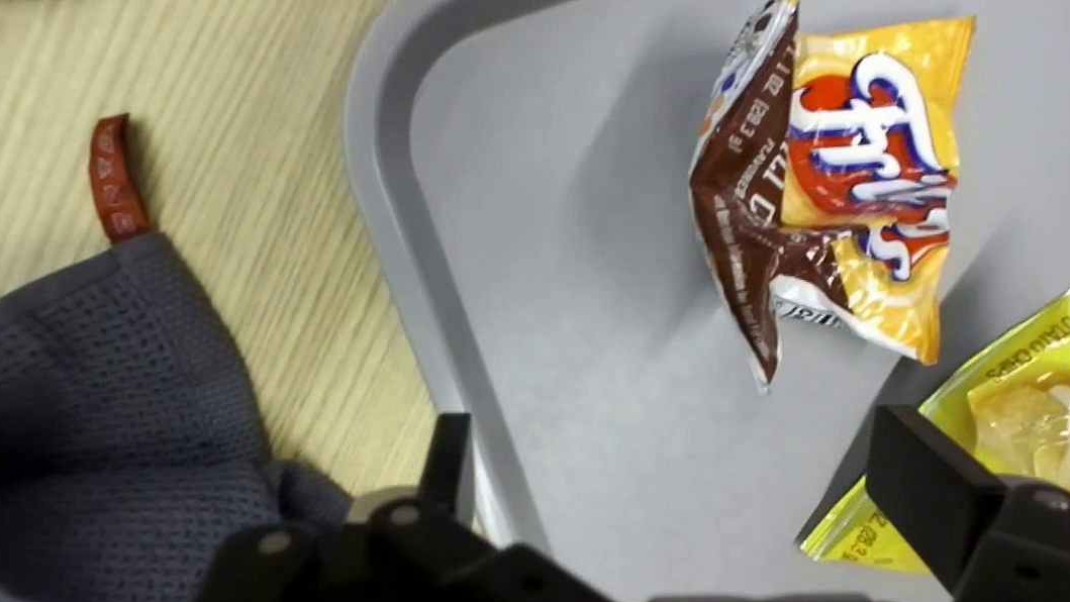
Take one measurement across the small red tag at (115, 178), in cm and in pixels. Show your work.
Physical size ≈ 3.7 cm
Edges: (103, 120), (128, 238)
Size in the image = √((128 - 103)² + (238 - 120)²) = 121 px
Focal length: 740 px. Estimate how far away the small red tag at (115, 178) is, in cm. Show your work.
Distance = focal length × physical size / size in the image = 740 × 3.7 / 121 = 22.6 cm
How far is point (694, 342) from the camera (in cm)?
27.9
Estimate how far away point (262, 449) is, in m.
0.258
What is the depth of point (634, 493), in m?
0.290
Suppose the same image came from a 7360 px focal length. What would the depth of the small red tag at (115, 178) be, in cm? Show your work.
Distance = focal length × physical size / size in the image = 7360 × 3.7 / 121 = 225.1 cm
